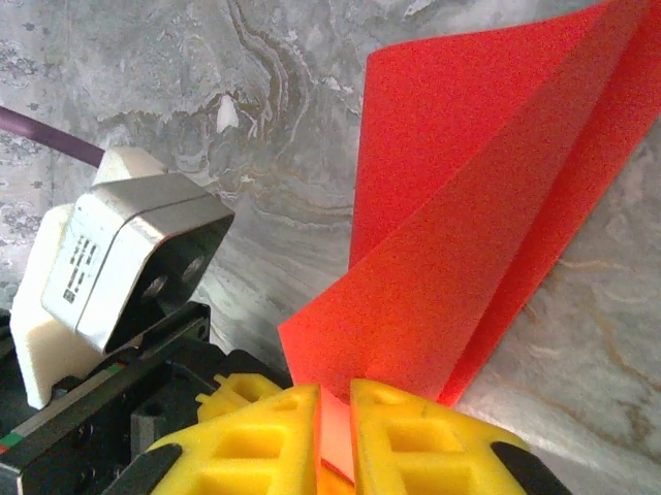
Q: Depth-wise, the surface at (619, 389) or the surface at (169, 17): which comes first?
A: surface at (619, 389)
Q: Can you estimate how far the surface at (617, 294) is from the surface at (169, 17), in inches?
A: 10.7
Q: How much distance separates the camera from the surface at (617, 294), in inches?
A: 3.3
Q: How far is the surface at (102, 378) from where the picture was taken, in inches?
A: 4.9
